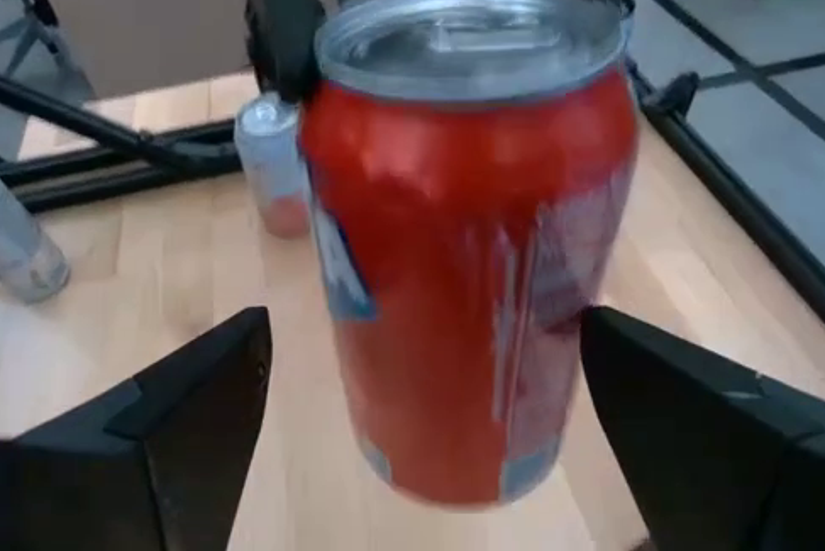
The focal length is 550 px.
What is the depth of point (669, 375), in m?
0.078
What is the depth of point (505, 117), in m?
0.080
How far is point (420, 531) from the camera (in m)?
0.359
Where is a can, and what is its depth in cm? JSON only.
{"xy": [470, 233], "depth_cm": 8.4}
